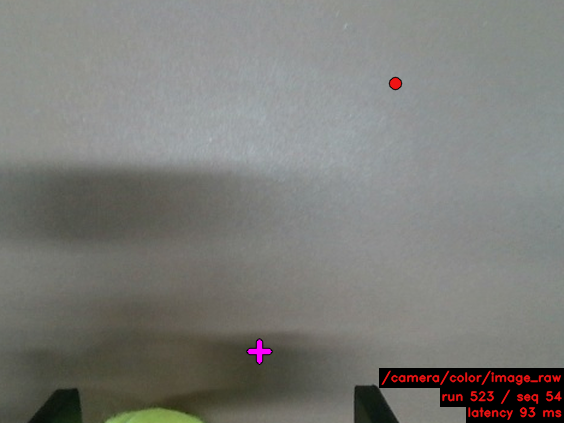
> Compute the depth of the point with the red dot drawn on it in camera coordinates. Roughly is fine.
Roughly 8 in.
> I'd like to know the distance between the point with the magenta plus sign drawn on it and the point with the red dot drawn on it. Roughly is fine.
Roughly 5 in.
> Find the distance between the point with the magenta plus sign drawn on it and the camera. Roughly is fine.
Roughly 8 in.
